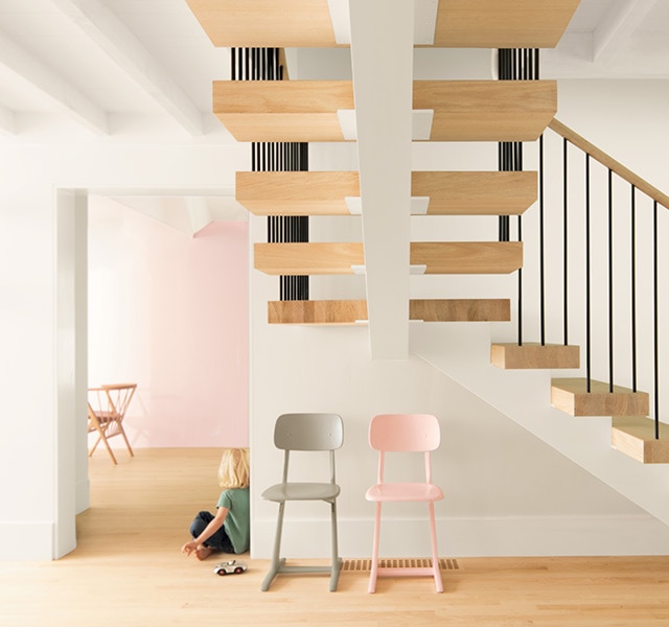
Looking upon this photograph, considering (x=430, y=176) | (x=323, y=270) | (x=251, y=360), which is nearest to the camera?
(x=430, y=176)

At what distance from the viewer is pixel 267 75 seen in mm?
2848

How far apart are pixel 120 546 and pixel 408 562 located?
1.85m

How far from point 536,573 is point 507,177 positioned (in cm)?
261

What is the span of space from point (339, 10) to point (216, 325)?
7.01m

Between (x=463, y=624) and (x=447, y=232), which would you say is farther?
(x=447, y=232)

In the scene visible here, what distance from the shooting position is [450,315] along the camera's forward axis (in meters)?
3.61

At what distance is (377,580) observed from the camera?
167 inches

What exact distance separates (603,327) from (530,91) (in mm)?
2764

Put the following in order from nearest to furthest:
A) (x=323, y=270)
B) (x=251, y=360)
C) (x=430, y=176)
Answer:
(x=430, y=176), (x=323, y=270), (x=251, y=360)

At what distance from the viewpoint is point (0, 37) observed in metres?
3.53

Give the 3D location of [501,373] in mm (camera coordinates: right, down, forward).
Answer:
(762, 275, 3494)

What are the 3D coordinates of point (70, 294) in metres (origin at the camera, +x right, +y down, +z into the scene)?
(-1.70, -0.12, 4.92)

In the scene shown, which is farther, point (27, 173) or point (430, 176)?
point (27, 173)

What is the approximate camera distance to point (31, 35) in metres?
3.58

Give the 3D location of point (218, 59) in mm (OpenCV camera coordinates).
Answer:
(-603, -1330, 3994)

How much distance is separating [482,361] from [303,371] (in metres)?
1.44

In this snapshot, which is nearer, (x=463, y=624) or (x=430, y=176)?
(x=430, y=176)

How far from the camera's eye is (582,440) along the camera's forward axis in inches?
129

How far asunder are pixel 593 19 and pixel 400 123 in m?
2.50

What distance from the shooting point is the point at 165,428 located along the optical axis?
8906mm

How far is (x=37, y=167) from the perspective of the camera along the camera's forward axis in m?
4.79

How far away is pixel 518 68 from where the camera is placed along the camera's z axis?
2844mm
